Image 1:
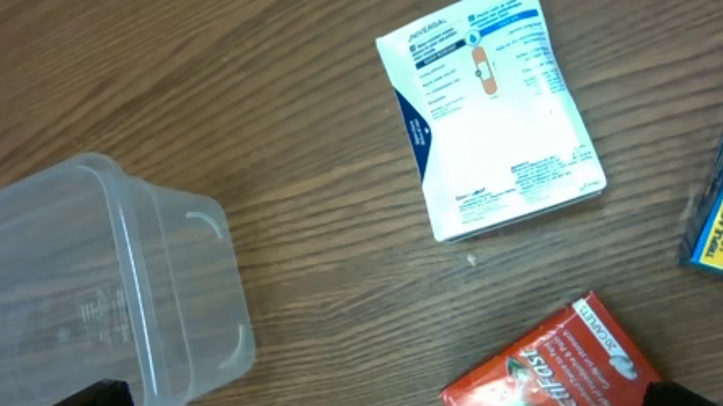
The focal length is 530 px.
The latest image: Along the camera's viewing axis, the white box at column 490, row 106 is 24.6 cm out.
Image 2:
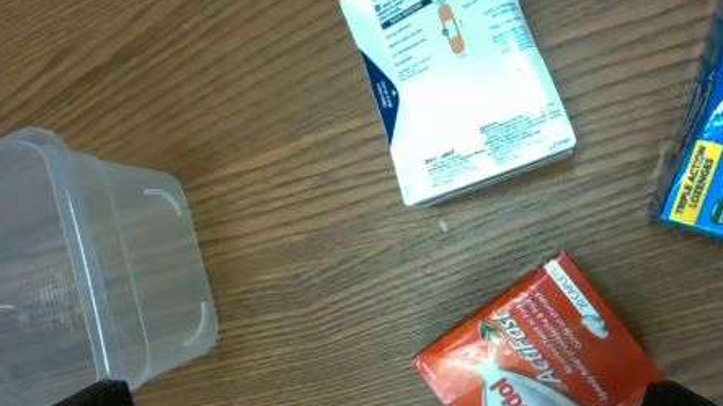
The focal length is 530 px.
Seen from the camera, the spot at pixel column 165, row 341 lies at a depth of 25.4 cm.
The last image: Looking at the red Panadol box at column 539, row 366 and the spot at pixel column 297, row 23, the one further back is the spot at pixel column 297, row 23.
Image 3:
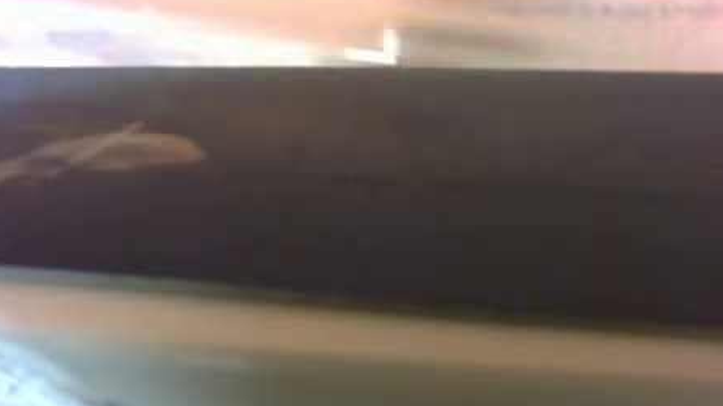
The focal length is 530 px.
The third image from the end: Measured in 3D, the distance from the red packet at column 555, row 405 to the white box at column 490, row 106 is 13.8 cm.
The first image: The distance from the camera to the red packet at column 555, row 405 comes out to 23.0 cm.
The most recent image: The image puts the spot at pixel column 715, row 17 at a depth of 13.1 cm.
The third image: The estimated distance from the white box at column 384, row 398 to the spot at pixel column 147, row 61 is 14.8 cm.
